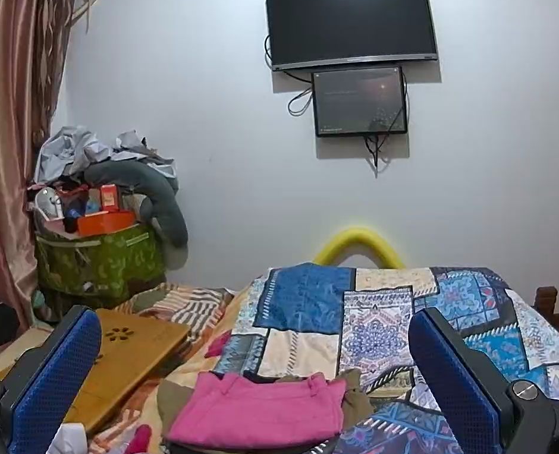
Q: How far off is the wooden lap desk at (126, 357) from whoever took this picture?
A: 0.8 metres
Q: quick q: point (275, 144) under 2.5 metres from the cam?
A: yes
Q: For this photo, is point (135, 201) or point (171, 363) closer to the camera?
A: point (171, 363)
